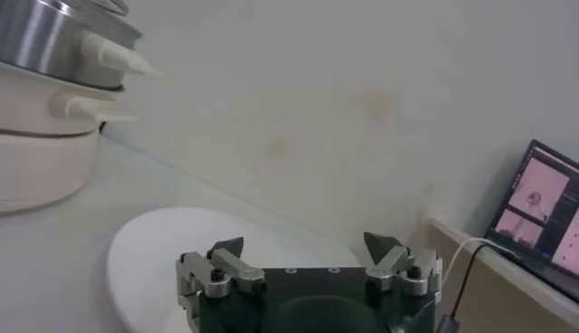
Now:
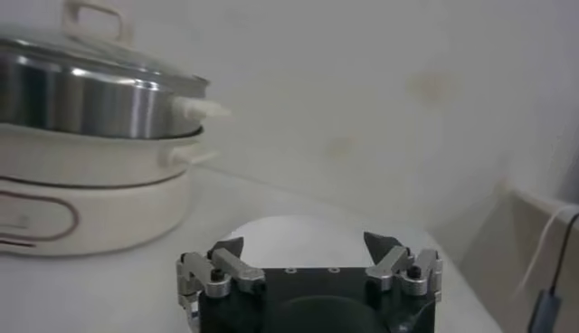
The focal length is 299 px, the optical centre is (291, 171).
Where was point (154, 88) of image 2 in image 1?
[63, 11]
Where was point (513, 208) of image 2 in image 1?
[428, 236]
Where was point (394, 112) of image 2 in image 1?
[338, 125]
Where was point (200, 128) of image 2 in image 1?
[119, 86]
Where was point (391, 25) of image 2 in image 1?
[348, 39]
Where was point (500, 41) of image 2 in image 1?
[440, 79]
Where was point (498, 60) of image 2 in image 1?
[436, 96]
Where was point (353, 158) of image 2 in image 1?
[290, 163]
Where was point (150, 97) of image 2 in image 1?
[56, 21]
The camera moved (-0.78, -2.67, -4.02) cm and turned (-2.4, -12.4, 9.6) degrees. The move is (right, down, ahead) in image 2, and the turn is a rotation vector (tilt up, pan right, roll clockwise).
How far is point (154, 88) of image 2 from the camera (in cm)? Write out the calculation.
In image 1: (63, 11)
Lens distortion: small
Corrected for the turn = (63, 11) rotated by (2.4, 12.4, -9.6) degrees = (128, 48)
Parallax in y = 48 - 88 = -40 px
Pixels from centre = 48 - 171 = -123 px
Depth = (focal length · move down - pixels from centre · move ahead) / parallax = (299 · (-2.67) - (-123) · (-4.02)) / (-40) = (-798.33 - 494.46) / (-40) = -1292.79 / (-40) = 32.3 cm
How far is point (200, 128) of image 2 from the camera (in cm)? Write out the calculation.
In image 1: (119, 86)
Lens distortion: small
Corrected for the turn = (119, 86) rotated by (2.4, 12.4, -9.6) degrees = (184, 104)
Parallax in y = 104 - 128 = -24 px
Pixels from centre = 104 - 171 = -67 px
Depth = (focal length · move down - pixels from centre · move ahead) / parallax = (299 · (-2.67) - (-67) · (-4.02)) / (-24) = (-798.33 - 269.34) / (-24) = -1067.67 / (-24) = 44.5 cm
